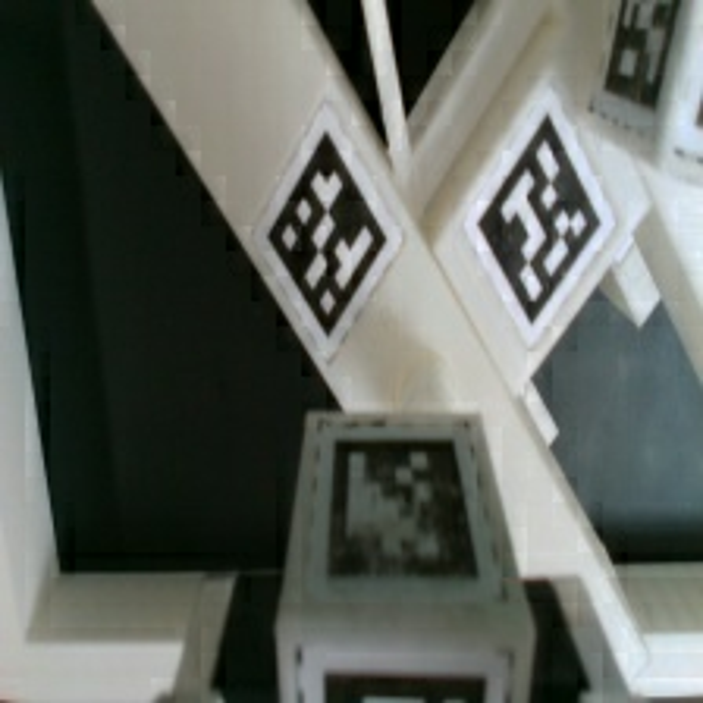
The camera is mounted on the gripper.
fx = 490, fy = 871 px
Prompt: Determine whether the point at (136, 657) or the point at (214, 111) is closer to the camera.
Response: The point at (214, 111).

Prompt: Kindly provide the distance between the point at (214, 111) and the point at (183, 418). (in m)
Response: 0.139 m.

Prompt: The point at (654, 221): less than 0.066 m from camera?
Response: No.

Prompt: What's the range from the camera to the point at (619, 214), in m?
Response: 0.119 m.

Prompt: checking depth order, the point at (101, 61) or the point at (327, 177) nearer the camera?
Response: The point at (327, 177).

Prompt: For this image, determine the depth of the point at (183, 418). (in m)
Response: 0.236 m.

